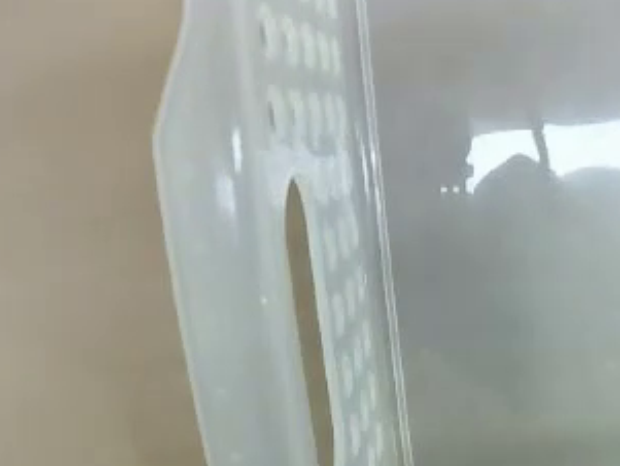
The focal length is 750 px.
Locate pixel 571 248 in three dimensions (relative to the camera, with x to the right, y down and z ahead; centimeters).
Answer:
(5.9, 0.3, 16.1)

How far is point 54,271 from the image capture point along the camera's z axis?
0.182m

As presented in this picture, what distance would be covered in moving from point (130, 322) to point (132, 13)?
0.074 m

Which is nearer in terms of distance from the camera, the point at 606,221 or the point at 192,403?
the point at 606,221

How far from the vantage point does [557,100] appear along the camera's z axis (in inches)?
6.19

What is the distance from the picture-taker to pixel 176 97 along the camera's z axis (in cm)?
9.5

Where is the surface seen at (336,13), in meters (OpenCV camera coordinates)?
(0.005, -0.047, 0.155)

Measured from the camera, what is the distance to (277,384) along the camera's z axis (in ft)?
0.336

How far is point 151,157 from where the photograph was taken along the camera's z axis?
174 mm

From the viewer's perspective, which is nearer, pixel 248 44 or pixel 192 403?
pixel 248 44

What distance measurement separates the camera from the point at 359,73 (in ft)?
0.534

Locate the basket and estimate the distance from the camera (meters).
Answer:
(266, 234), 0.102 meters

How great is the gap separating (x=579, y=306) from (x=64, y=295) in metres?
0.126

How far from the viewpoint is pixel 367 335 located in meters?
0.162

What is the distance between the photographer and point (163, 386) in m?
0.182

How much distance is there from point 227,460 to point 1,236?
11.3 cm

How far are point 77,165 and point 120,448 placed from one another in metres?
0.073
